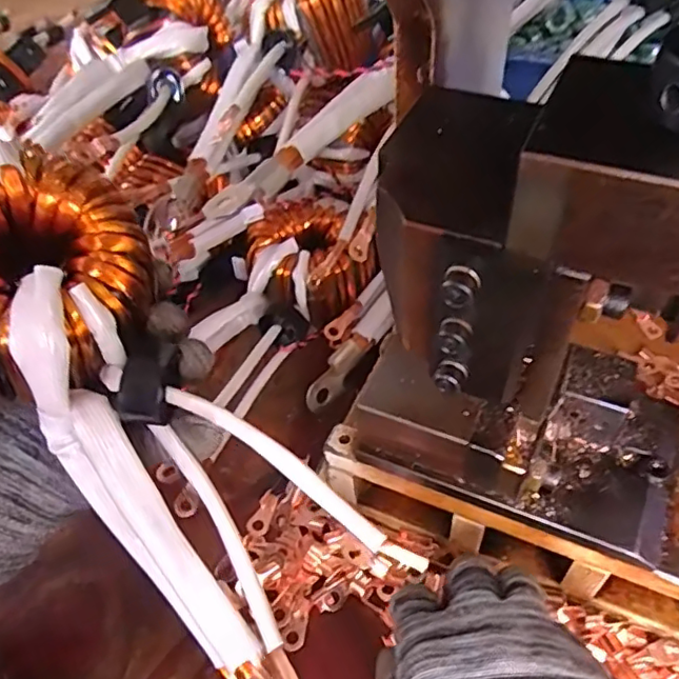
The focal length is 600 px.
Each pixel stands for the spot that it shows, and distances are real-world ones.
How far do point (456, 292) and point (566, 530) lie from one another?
0.132 meters

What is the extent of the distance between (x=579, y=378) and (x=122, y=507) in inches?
7.36

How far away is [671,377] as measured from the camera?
1.140ft

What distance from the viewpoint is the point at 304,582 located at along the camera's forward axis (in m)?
0.296

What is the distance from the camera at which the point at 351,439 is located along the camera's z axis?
0.285m

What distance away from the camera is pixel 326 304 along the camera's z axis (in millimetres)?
387

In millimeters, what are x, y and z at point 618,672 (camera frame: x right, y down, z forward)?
(126, 151, 258)

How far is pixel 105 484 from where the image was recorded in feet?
0.690

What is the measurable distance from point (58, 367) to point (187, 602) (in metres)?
0.094

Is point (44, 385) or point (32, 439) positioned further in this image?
point (32, 439)

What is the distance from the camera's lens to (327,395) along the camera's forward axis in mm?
369

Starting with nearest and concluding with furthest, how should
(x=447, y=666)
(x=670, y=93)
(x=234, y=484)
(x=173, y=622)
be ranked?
(x=670, y=93) → (x=447, y=666) → (x=173, y=622) → (x=234, y=484)

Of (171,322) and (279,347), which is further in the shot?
(279,347)

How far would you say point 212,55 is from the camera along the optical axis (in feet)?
1.426

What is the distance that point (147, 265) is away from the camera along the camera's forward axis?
21.7 centimetres

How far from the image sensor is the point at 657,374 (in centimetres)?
35.0

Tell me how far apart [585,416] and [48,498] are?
0.731 feet

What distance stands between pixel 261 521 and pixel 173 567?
11.3 centimetres

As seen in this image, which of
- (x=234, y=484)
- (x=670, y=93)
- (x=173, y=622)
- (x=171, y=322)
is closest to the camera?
(x=670, y=93)

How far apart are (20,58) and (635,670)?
2.193 feet

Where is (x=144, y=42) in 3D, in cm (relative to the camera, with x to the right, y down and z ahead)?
(-12.8, -19.5, 41.7)

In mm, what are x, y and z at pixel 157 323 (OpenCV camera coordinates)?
(-67, -5, 225)

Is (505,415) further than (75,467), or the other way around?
(505,415)
